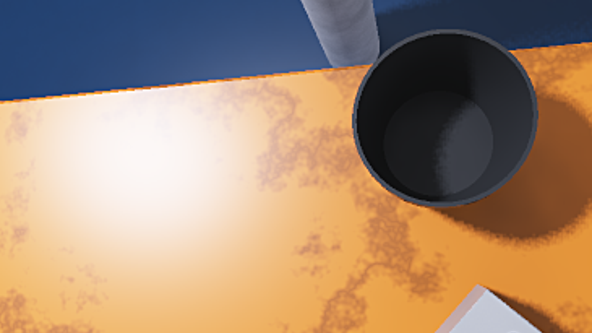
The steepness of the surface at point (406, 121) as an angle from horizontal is 0°.
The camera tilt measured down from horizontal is 78°.
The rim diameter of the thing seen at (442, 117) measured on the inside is 7.3 cm.
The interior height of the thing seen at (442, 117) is 7.1 cm.
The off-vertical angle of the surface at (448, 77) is 11°.
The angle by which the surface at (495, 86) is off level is 82°.
